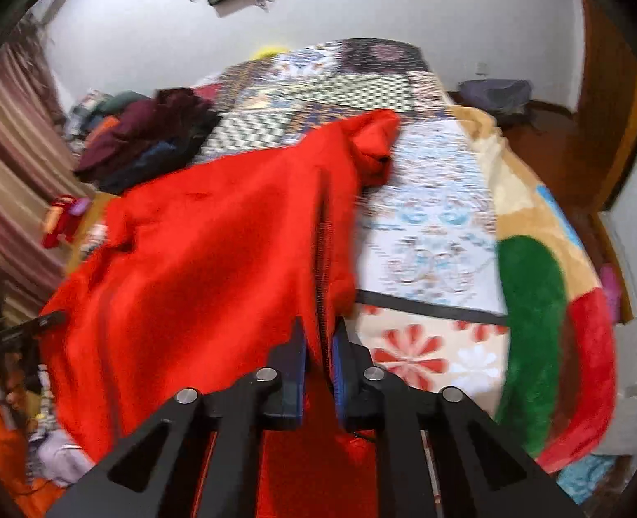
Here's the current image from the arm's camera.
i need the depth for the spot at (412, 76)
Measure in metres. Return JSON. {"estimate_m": 0.47}
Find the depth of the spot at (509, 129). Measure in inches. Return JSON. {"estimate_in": 38}
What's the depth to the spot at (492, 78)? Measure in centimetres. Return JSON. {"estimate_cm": 90}
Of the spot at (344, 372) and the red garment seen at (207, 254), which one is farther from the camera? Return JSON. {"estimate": "red garment seen at (207, 254)"}
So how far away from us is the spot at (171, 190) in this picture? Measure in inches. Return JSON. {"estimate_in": 12}
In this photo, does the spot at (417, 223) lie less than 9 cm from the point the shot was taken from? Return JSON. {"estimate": false}
